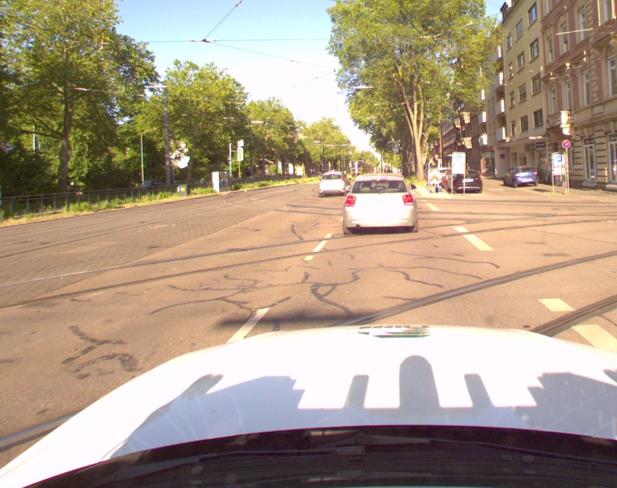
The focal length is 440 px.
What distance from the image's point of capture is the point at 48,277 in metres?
7.78

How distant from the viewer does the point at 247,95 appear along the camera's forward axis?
66671 mm

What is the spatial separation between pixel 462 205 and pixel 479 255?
944cm

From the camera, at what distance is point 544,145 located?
29065 mm

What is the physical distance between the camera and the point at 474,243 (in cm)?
821

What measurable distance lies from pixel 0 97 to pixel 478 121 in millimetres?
49050

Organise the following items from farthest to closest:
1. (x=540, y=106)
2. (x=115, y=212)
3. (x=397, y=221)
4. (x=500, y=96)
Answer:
1. (x=500, y=96)
2. (x=540, y=106)
3. (x=115, y=212)
4. (x=397, y=221)

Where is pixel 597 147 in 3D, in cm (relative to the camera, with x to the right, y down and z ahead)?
(1578, -495, 2097)

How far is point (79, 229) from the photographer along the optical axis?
15003 mm

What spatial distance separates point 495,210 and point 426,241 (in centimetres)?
646

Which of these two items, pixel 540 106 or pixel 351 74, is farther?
pixel 351 74

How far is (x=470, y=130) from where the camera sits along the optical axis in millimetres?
61066

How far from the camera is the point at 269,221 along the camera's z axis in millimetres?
13821

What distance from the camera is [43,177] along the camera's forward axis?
103 feet

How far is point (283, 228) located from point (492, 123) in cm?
4202

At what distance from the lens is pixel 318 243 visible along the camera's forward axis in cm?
927

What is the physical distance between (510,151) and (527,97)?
7776mm

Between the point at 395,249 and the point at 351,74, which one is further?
the point at 351,74

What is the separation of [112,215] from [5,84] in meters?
16.5

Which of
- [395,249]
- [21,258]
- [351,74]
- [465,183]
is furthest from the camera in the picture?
[351,74]

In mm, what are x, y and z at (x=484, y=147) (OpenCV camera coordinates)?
(22361, -11630, 51239)

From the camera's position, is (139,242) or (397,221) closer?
(397,221)

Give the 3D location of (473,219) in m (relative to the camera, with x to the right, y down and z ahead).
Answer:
(4.67, -0.61, 11.74)
